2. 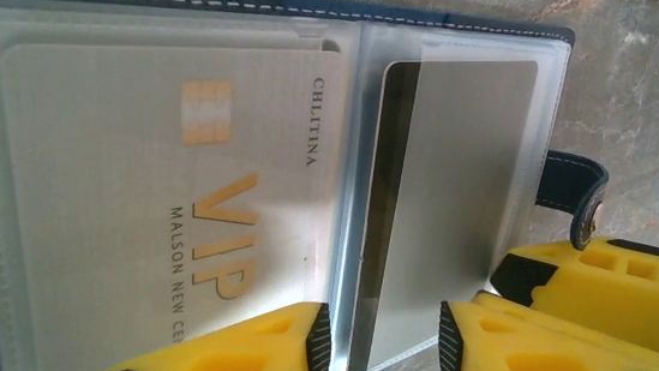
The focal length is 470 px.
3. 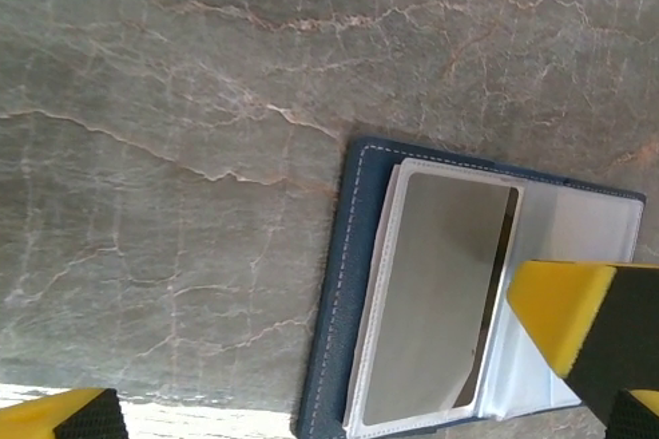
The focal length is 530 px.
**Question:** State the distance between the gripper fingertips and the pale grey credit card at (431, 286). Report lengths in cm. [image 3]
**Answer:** The fingertips are 9.0 cm from the pale grey credit card at (431, 286).

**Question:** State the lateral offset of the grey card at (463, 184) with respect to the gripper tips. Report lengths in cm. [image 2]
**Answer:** Something like 2.1 cm right.

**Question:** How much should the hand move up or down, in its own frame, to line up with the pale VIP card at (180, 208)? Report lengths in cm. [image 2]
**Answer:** Looks like 2.7 cm up.

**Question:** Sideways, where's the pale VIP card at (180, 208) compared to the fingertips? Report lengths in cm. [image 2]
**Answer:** My estimate is 3.6 cm left.

